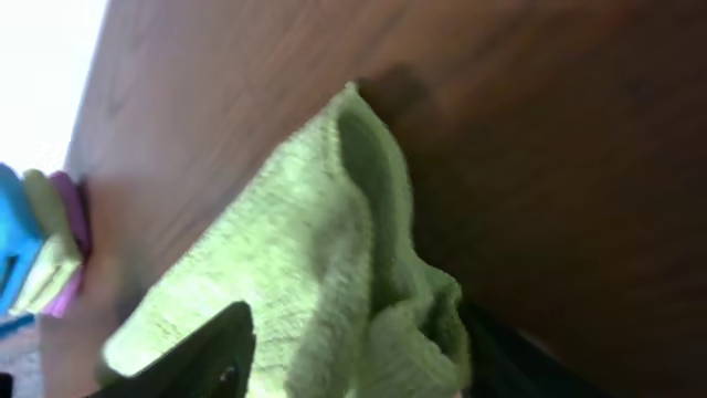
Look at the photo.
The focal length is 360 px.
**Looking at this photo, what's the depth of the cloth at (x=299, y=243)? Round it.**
It's roughly 11 cm from the lens.

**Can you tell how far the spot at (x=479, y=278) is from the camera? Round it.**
It's about 9 cm away.

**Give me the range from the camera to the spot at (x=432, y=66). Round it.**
Somewhere near 10 cm.

